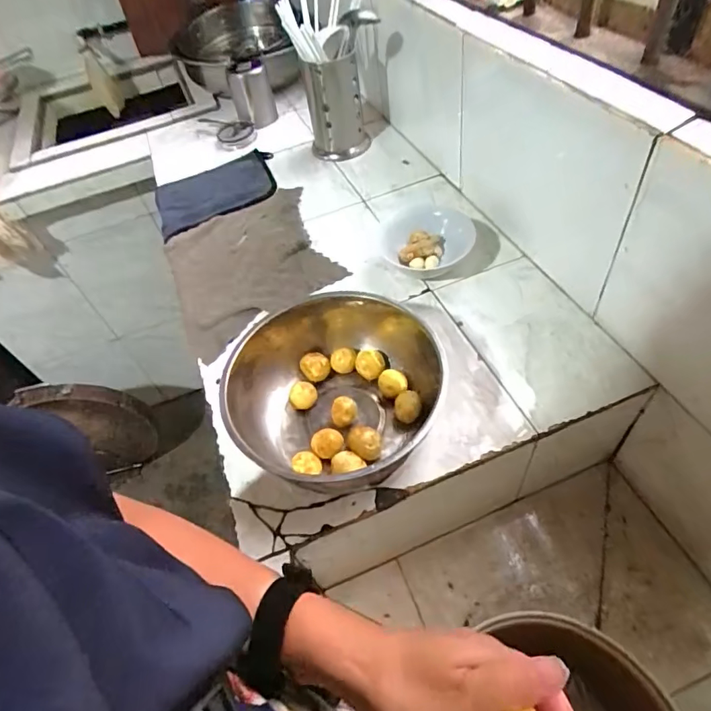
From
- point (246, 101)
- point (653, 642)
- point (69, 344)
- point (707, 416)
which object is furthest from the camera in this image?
point (69, 344)

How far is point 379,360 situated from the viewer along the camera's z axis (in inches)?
22.22

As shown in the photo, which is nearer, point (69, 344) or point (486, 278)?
point (486, 278)

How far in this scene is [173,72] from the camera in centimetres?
110.7

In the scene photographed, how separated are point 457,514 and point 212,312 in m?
0.42

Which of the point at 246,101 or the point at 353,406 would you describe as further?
the point at 246,101

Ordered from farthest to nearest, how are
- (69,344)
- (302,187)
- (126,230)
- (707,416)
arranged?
1. (69,344)
2. (126,230)
3. (302,187)
4. (707,416)

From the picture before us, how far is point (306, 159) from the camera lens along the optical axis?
890 mm

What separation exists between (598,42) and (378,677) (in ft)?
2.11

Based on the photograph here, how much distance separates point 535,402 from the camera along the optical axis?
0.53 m

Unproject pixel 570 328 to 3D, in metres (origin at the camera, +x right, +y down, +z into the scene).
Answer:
(0.274, -0.035, 0.600)

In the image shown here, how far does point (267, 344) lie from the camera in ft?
1.84

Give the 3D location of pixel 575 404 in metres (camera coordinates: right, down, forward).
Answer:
(0.241, 0.053, 0.516)

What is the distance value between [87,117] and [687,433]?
143.0 cm

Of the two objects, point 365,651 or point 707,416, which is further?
point 707,416

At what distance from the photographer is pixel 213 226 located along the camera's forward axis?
31.36 inches

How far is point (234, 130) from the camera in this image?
0.90 meters

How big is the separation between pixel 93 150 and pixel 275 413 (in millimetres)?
832

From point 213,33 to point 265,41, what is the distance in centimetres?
12.8

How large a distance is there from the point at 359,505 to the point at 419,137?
0.70 metres

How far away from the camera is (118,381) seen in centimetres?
134.1

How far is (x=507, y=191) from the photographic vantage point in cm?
78.9

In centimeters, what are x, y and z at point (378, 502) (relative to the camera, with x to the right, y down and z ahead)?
(2.4, 15.0, 48.4)
